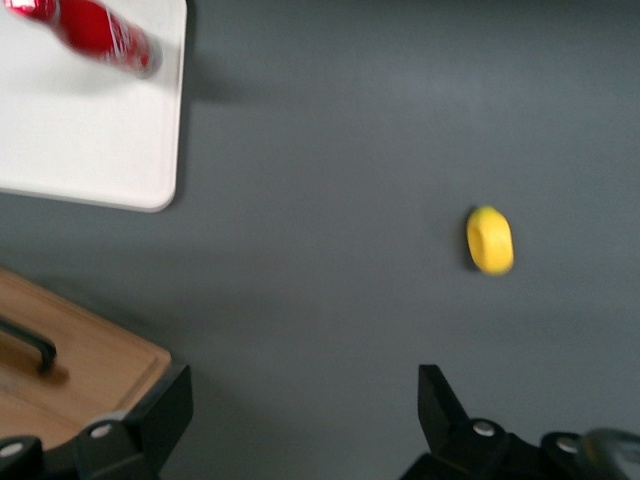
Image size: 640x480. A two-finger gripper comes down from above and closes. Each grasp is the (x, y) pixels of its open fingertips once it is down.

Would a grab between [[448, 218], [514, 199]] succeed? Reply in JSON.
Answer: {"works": false, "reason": "slips"}

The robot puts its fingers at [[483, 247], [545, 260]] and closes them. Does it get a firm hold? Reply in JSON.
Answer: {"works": false, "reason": "finger_hits_object"}

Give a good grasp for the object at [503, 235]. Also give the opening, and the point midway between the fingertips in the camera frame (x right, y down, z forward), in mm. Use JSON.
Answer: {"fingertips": [[454, 247], [517, 233]], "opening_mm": 83, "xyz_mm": [208, 0, 493]}

